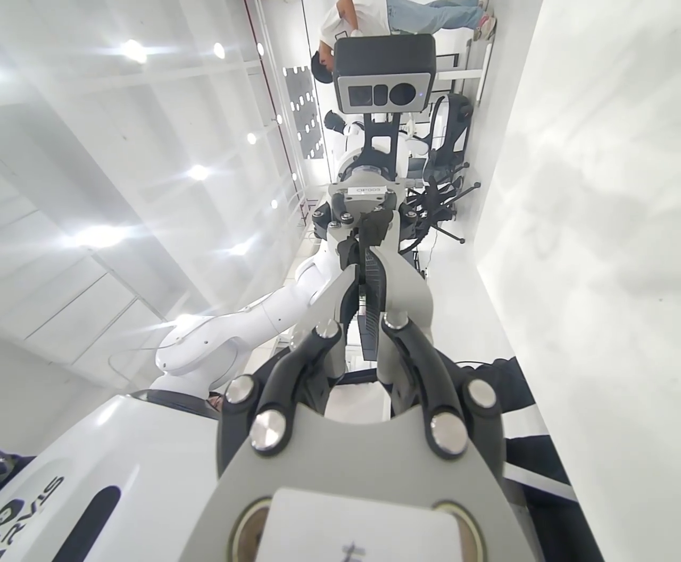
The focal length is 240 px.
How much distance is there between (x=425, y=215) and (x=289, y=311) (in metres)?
2.38

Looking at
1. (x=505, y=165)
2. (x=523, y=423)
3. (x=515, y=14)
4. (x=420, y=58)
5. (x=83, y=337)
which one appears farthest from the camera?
(x=83, y=337)

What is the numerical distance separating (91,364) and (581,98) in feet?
15.49

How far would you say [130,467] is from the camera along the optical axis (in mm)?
278

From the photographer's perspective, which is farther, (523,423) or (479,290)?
(479,290)

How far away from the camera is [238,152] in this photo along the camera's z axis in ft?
14.00

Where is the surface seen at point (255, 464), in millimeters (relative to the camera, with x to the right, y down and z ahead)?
(-23, 44, 52)

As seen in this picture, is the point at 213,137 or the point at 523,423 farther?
the point at 213,137

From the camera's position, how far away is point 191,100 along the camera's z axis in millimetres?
3524

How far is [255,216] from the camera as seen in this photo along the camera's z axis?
4.68 metres

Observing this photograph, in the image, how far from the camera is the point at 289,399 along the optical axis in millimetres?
64

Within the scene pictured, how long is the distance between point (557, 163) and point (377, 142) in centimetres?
18.7

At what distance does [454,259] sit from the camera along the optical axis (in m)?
2.88

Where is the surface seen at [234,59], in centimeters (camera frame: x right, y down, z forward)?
(-220.0, -353.8, 412.9)

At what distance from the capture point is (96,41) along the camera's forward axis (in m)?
2.61

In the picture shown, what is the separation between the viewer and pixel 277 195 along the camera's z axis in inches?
203.99

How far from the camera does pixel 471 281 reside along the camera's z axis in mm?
2339

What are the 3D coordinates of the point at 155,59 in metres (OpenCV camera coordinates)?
(-2.714, -2.675, 3.112)

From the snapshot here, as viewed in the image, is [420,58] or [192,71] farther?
[192,71]

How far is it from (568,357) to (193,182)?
4.57 metres

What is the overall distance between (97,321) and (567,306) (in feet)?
15.06

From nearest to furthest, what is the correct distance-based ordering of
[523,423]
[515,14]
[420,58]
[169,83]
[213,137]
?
[420,58], [523,423], [515,14], [169,83], [213,137]

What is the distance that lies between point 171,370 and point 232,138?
15.825 feet
